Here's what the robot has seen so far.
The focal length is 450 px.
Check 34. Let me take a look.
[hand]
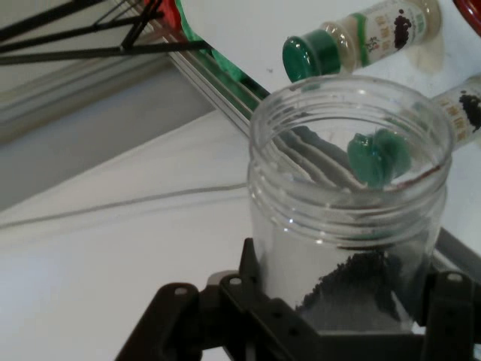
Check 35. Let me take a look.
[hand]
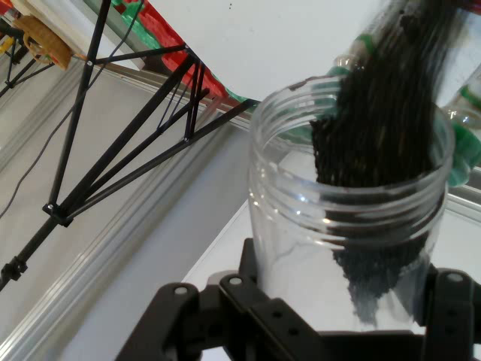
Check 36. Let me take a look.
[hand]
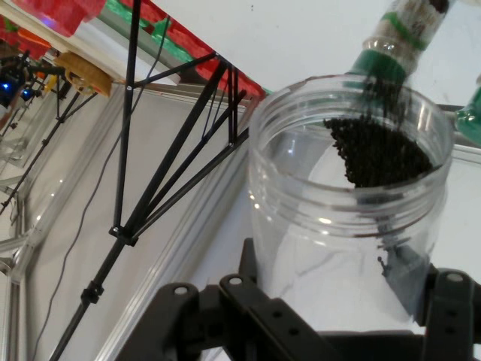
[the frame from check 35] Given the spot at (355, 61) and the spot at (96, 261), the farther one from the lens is the spot at (96, 261).
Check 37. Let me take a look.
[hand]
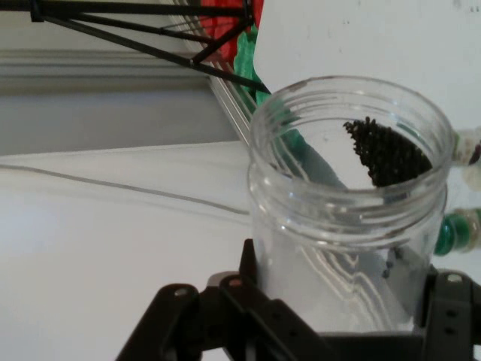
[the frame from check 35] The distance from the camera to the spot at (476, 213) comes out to 22.9 inches.
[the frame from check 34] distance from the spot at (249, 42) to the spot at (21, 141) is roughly 26.0 inches
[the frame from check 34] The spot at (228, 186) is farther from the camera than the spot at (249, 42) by 7.8 inches.
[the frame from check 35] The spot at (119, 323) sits 39.8 inches from the camera.
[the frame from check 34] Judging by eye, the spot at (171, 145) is 36.3 inches from the camera.
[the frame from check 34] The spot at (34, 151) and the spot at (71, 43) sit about 17.2 inches from each other.
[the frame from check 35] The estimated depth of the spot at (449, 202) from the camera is 24.1 inches.
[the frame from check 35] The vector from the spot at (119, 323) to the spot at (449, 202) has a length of 28.8 inches.
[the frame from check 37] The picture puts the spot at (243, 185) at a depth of 38.0 inches.
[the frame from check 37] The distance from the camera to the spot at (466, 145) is 16.5 inches.
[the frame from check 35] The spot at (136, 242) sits 45.3 inches from the camera.
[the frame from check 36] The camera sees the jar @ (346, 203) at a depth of 5.2 inches.
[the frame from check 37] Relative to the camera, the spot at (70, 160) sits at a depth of 36.3 inches.
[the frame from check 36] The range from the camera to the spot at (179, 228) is 47.0 inches.
